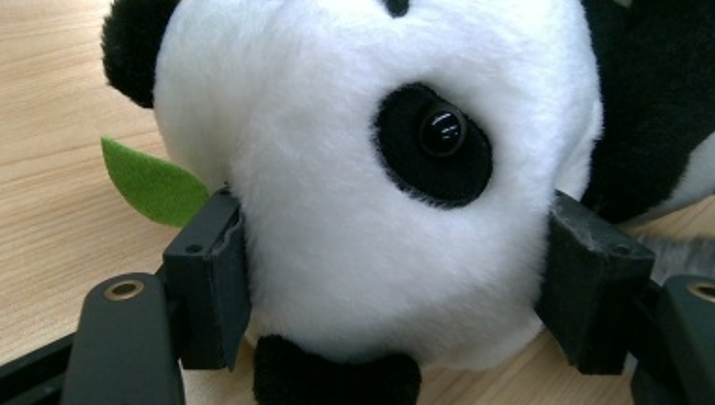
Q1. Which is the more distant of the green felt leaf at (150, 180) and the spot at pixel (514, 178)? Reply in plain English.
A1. The green felt leaf at (150, 180) is further.

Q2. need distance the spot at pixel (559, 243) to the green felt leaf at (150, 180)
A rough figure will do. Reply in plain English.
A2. 11 cm

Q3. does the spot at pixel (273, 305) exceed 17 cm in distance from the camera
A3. No

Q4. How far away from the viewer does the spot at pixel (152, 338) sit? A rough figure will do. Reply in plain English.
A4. The spot at pixel (152, 338) sits about 6 cm away.

